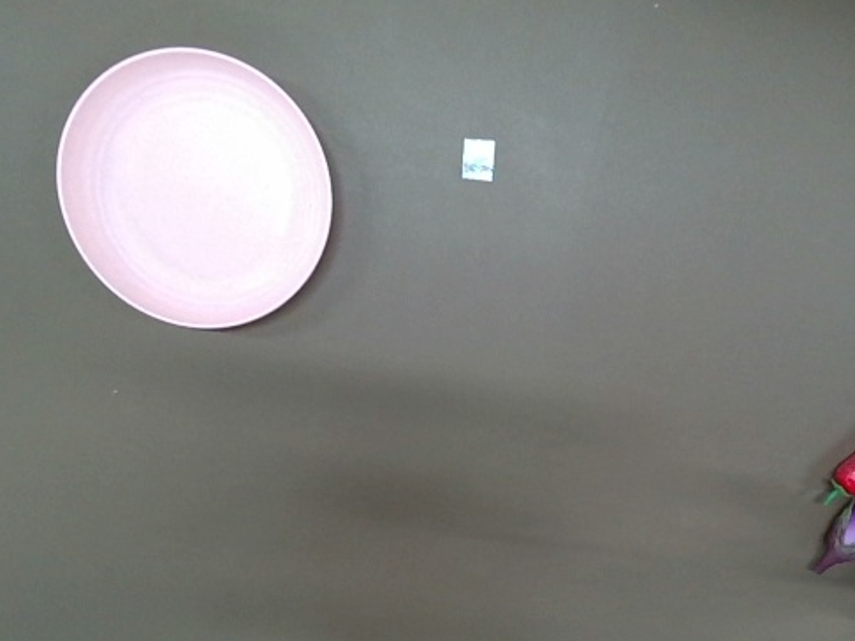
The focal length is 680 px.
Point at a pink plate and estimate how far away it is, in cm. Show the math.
Location: (192, 184)
Edges: (101, 281), (288, 94)
Size in the image = √((288 − 101)² + (281 − 94)²) = 264 px
True size ≈ 20.2 cm
Depth = focal length × true size ÷ size in the image = 680 × 20.2 ÷ 264 = 52.0 cm
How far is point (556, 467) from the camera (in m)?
0.595
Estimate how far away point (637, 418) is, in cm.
58.7
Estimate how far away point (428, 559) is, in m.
0.609
